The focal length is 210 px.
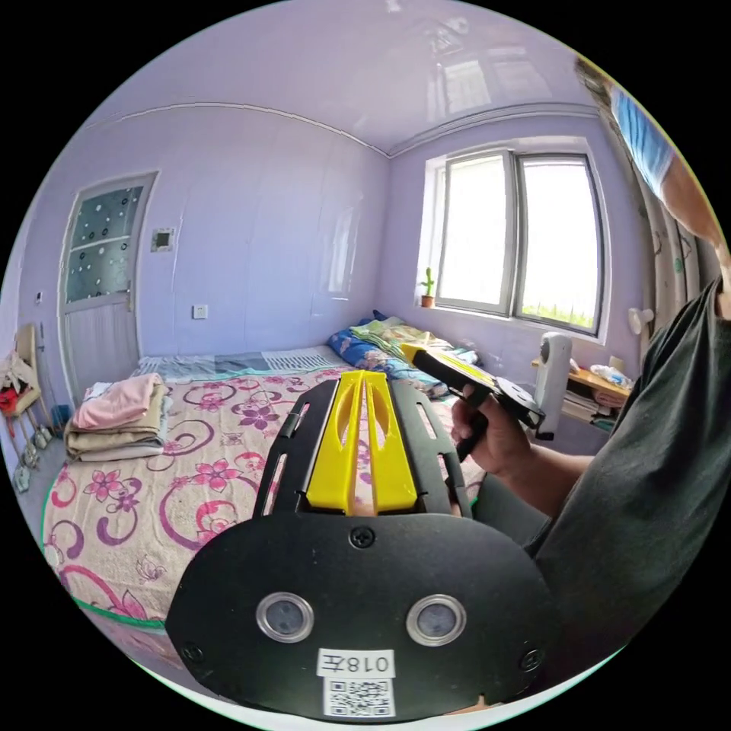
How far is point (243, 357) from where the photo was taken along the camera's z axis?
1.53 meters

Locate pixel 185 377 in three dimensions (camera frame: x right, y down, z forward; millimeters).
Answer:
(-1124, 35, 1029)

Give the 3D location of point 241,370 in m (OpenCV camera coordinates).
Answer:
(-0.837, -0.008, 1.262)

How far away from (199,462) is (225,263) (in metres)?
1.58

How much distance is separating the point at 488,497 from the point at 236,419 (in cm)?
93.5

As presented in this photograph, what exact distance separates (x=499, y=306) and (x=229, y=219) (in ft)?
7.40

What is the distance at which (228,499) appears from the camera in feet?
1.33

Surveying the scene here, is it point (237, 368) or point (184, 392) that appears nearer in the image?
point (184, 392)

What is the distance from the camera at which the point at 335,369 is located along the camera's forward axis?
1491 millimetres

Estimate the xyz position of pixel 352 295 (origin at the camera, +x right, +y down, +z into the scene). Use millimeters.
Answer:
(-163, -804, 2164)

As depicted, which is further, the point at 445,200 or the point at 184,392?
the point at 445,200

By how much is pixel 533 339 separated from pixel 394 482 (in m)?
1.58

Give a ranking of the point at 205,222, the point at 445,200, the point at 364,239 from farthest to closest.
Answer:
the point at 364,239
the point at 445,200
the point at 205,222

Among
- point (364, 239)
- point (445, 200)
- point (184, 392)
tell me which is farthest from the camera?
point (364, 239)

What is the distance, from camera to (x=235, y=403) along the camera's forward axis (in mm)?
853

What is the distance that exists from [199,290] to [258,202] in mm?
882

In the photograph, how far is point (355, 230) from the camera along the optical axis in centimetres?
194.1

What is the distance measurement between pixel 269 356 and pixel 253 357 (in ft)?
0.44

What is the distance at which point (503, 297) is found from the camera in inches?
53.85

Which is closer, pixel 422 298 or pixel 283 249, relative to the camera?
pixel 283 249

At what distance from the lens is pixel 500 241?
129.0 centimetres

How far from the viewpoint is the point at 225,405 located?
2.720 ft

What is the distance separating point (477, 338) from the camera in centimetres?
149.2
